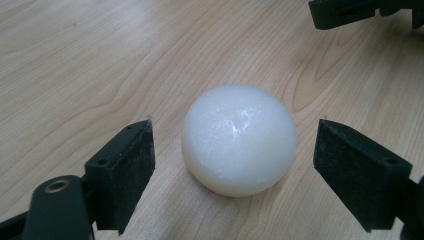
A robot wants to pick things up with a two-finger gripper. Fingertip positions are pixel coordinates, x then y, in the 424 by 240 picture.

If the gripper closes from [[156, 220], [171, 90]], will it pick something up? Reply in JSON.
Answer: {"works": false, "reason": "slips"}

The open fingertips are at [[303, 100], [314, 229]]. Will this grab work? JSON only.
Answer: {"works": false, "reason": "slips"}

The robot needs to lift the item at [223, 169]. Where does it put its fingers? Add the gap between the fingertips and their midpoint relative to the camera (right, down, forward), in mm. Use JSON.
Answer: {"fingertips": [[173, 127], [303, 165]], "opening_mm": 87, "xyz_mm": [15, 17, 141]}

